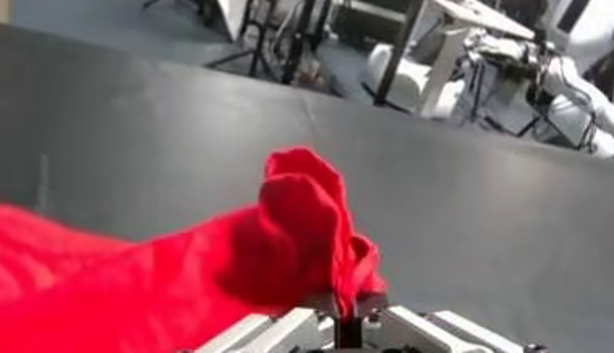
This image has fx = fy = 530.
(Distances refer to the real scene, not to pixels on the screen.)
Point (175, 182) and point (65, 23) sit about 261 cm from each other.
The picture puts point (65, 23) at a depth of 266 cm.
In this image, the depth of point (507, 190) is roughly 59 cm.
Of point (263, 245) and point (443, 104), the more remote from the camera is point (443, 104).
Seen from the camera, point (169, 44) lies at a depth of 282 cm.
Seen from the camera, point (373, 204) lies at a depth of 48 cm.
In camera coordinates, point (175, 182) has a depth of 41 cm.
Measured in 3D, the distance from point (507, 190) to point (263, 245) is 40 cm.
